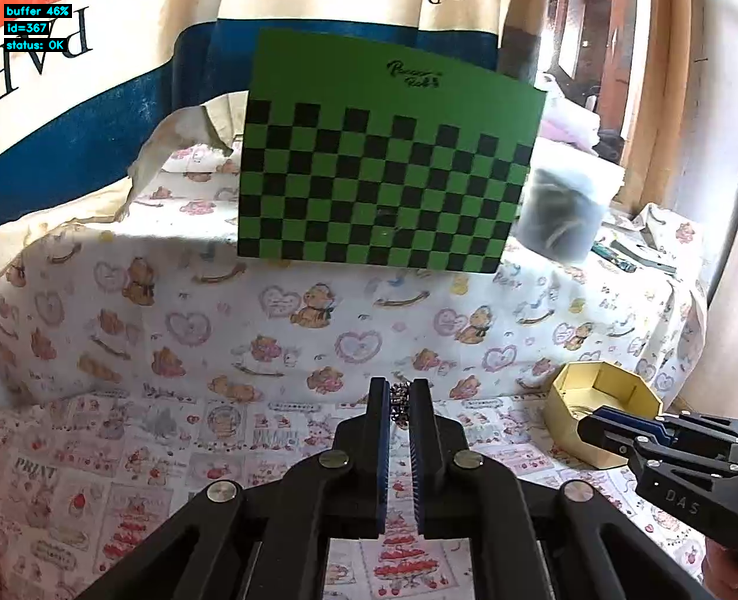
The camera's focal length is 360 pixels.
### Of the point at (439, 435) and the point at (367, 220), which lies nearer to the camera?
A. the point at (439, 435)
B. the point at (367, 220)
A. the point at (439, 435)

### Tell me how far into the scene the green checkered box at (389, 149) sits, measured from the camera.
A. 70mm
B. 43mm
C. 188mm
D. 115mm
C. 188mm

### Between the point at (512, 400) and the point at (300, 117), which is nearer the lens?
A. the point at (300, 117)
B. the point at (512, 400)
A. the point at (300, 117)

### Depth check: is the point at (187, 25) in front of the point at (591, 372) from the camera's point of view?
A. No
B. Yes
B. Yes

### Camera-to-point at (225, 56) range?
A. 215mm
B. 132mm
A. 215mm

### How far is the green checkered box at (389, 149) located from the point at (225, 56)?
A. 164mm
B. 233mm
A. 164mm

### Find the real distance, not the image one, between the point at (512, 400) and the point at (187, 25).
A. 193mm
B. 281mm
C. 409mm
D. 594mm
C. 409mm

